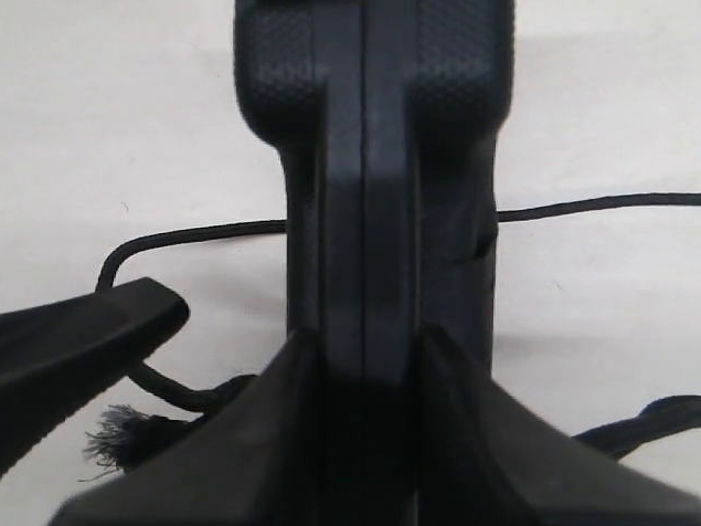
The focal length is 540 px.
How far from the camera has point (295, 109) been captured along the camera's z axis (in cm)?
11.0

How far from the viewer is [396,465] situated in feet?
0.36

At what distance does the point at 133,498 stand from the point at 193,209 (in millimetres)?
293

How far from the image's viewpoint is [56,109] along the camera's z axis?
1.119ft

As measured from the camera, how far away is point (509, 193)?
0.31 meters

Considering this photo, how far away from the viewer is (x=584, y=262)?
12.11 inches

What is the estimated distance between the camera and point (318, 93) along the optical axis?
0.352 ft

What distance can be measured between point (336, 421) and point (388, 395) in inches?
0.46

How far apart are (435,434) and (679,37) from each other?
11.70 inches

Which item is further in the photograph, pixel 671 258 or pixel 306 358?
pixel 671 258

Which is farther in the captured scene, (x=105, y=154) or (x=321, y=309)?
(x=105, y=154)

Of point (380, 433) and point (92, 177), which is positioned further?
point (92, 177)

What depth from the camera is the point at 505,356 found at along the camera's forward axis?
317mm

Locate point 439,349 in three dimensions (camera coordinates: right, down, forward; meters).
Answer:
(0.017, 0.016, 0.103)

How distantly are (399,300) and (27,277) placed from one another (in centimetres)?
32.7

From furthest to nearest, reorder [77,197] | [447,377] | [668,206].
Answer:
[77,197], [668,206], [447,377]

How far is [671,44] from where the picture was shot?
29.5 cm

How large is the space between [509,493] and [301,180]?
0.09 meters

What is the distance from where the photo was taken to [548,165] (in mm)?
307

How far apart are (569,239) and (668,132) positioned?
3.06 inches

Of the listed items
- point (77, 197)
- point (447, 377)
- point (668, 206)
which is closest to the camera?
point (447, 377)

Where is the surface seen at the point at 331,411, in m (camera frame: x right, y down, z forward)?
(-0.004, 0.029, 0.109)

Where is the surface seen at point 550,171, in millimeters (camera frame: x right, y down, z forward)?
(113, -52, 307)
